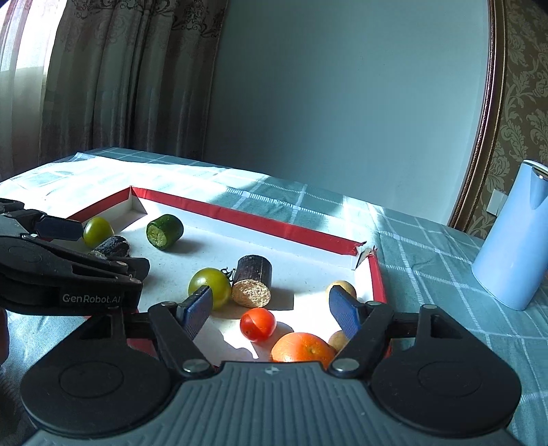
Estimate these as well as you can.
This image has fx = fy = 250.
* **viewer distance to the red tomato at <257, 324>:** 18 cm
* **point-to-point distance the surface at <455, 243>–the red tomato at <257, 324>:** 49 cm
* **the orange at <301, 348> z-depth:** 15 cm
